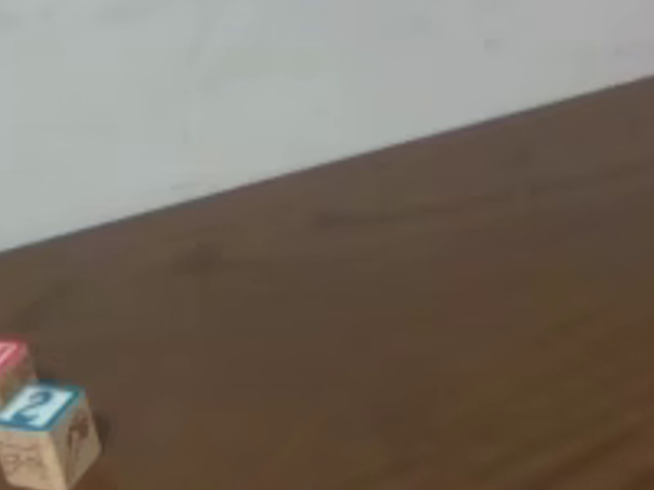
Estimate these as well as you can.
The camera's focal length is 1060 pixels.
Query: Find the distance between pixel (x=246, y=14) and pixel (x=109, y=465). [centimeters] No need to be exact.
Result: 29 centimetres.
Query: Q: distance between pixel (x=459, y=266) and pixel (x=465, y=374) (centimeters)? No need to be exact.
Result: 9 centimetres.
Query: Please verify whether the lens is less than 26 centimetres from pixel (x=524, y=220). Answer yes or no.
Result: No.
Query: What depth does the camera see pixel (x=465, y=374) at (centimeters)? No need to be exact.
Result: 44 centimetres.
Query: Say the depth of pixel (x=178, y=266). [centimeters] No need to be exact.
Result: 56 centimetres.
